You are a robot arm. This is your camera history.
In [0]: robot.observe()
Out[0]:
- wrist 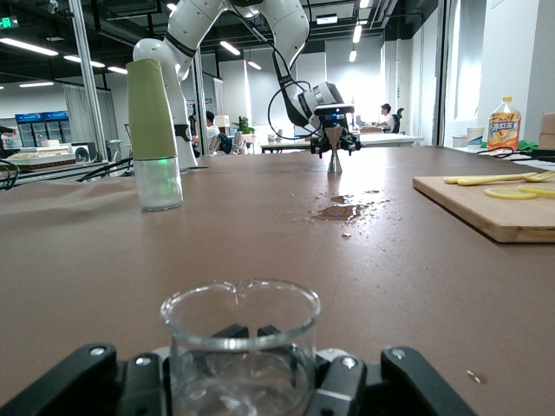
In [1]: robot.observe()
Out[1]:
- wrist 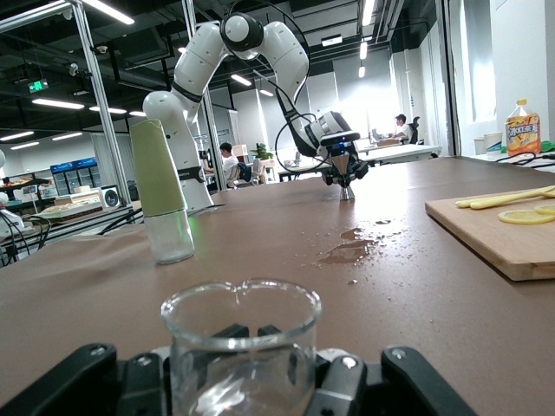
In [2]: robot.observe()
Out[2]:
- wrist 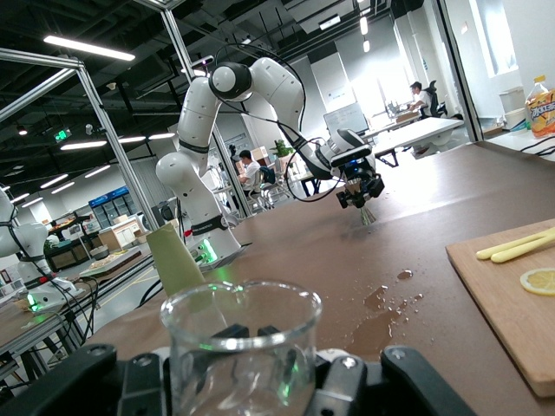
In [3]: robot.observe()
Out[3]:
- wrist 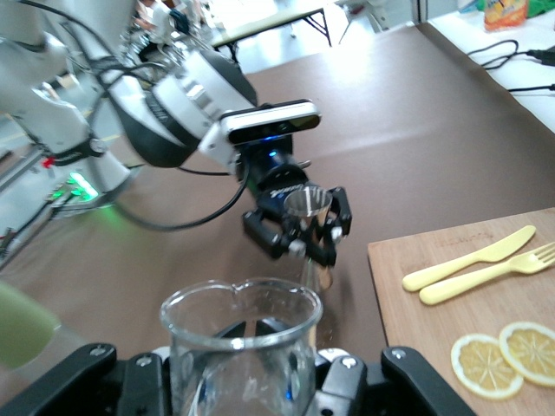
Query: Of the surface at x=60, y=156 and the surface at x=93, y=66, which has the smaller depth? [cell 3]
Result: surface at x=93, y=66
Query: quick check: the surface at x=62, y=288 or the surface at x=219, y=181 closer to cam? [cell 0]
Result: surface at x=62, y=288
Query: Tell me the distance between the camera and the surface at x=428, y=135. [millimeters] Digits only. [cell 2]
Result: 2536
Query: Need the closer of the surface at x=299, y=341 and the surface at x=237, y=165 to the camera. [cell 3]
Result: surface at x=299, y=341
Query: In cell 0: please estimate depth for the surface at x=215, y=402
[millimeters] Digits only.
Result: 88
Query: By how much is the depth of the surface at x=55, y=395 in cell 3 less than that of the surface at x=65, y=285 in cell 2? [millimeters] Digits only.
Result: 1435
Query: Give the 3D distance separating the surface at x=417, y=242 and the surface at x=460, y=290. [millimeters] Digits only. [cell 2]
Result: 225
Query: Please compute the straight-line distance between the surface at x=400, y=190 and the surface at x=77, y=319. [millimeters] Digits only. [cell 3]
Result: 586
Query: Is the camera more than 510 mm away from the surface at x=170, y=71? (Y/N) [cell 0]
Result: Y
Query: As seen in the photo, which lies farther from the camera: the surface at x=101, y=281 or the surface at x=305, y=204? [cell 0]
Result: surface at x=305, y=204
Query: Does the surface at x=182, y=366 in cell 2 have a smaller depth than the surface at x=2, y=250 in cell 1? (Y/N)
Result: Y
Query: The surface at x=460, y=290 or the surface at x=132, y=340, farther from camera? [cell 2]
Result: surface at x=132, y=340
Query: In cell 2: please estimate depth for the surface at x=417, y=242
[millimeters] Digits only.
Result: 703
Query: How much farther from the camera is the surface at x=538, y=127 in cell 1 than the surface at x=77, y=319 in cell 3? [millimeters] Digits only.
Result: 636
